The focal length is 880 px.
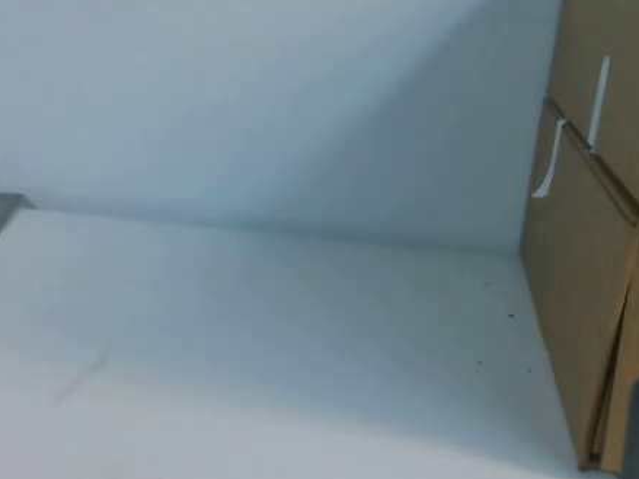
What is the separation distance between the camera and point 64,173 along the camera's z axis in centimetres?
77.3

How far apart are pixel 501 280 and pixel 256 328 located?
0.229m

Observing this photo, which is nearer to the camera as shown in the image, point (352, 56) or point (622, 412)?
point (622, 412)

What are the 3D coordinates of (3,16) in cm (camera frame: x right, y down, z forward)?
(-25.0, -17.7, 72.1)

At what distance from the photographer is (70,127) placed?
755mm

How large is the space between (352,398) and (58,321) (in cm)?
20.9

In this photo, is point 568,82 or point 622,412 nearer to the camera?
point 622,412

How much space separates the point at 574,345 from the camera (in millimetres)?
520

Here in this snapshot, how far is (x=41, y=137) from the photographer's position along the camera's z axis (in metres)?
0.761

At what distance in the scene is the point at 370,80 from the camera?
0.717 metres

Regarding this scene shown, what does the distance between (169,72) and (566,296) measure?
1.216 ft

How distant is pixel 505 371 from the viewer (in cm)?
57.3

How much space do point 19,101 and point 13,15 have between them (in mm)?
70

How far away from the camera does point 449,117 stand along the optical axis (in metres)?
0.723

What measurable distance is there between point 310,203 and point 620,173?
343 millimetres

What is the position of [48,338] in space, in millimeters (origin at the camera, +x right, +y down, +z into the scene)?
(-173, 64, 574)

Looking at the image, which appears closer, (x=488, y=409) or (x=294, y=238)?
(x=488, y=409)

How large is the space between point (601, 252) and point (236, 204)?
373 mm

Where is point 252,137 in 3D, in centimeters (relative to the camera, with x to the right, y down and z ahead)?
(-5.6, -8.6, 74.5)

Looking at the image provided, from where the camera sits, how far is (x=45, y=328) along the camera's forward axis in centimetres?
58.7

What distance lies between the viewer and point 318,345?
59.0 cm
